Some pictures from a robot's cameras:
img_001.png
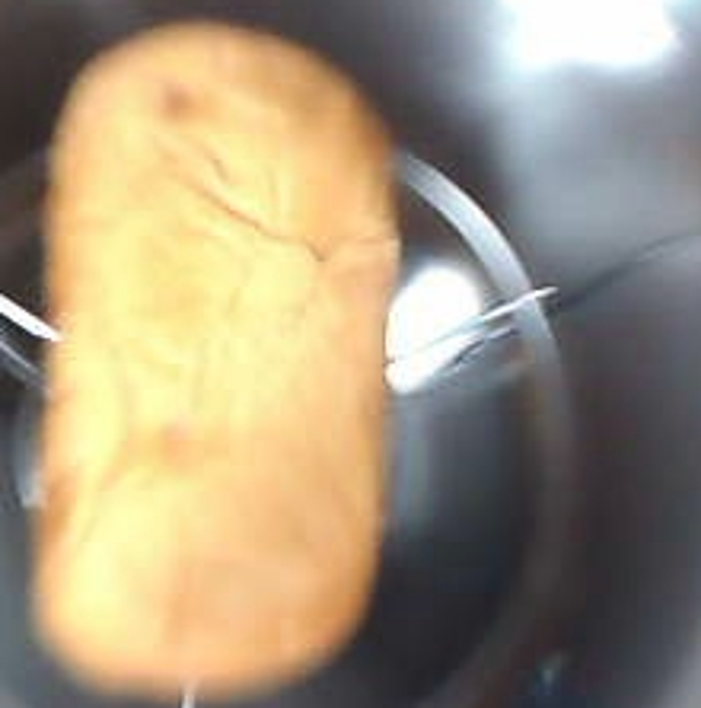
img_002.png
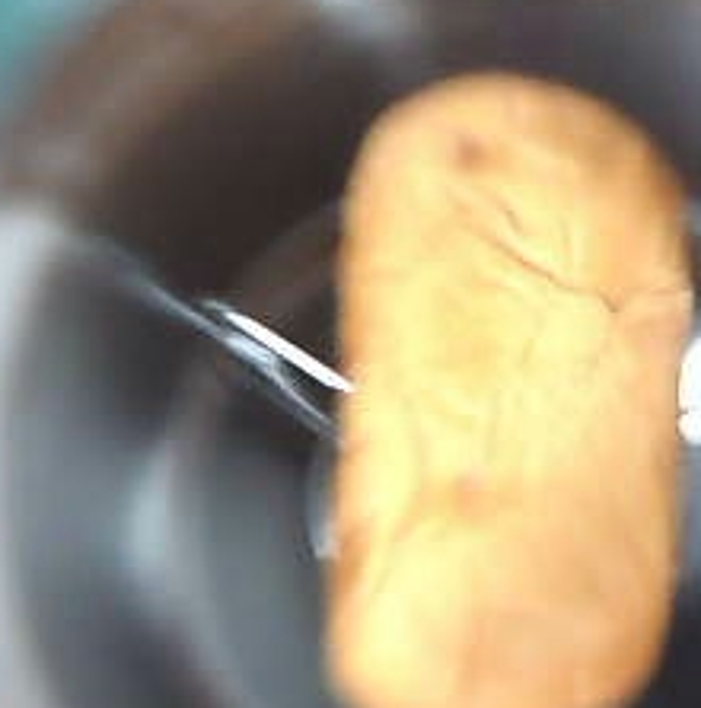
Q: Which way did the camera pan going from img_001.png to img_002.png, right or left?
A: Left.
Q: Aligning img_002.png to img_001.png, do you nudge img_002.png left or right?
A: Left.
